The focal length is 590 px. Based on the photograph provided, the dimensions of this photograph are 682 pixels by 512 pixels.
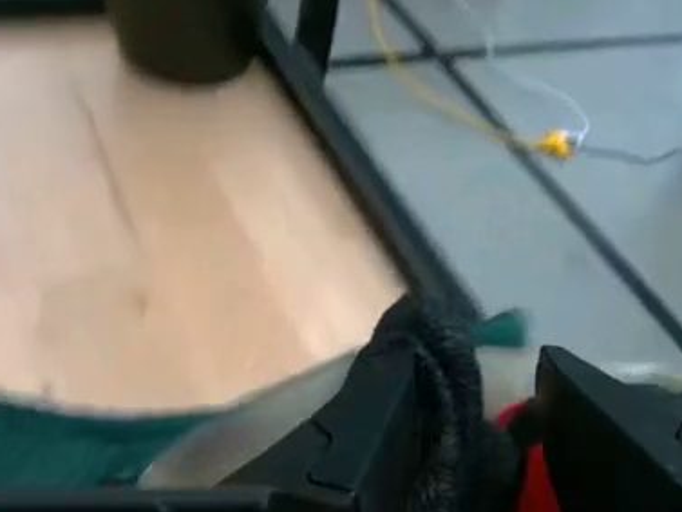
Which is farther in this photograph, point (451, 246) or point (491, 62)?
point (491, 62)

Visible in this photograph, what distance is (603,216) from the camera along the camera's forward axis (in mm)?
1671

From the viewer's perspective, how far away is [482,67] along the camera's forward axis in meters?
2.070

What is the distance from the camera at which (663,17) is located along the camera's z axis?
2.711 m

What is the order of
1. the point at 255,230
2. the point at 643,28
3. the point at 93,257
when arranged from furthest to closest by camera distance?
the point at 643,28, the point at 255,230, the point at 93,257

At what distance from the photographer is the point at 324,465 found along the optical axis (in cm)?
6.2

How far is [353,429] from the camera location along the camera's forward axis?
71mm

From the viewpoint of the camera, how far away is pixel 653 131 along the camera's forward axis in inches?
80.05

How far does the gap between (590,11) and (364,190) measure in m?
2.738

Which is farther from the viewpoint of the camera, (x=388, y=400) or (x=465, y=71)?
(x=465, y=71)

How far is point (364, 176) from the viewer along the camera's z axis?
0.334m

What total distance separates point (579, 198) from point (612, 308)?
413mm

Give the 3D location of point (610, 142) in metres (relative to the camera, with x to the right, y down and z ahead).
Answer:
(0.940, -0.399, 1.935)

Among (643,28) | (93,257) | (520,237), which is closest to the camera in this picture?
(93,257)

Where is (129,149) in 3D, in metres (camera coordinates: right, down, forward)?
(-0.115, -0.058, 0.338)

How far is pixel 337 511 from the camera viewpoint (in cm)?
5.2

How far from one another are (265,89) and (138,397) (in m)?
0.222

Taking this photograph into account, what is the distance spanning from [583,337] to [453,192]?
20.95 inches

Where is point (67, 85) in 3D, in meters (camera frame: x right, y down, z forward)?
(-0.157, -0.099, 0.362)

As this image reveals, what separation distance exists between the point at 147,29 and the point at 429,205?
1.270 m

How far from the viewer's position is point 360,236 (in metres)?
0.325

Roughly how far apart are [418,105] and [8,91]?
1.608 m

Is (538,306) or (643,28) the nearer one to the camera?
(538,306)
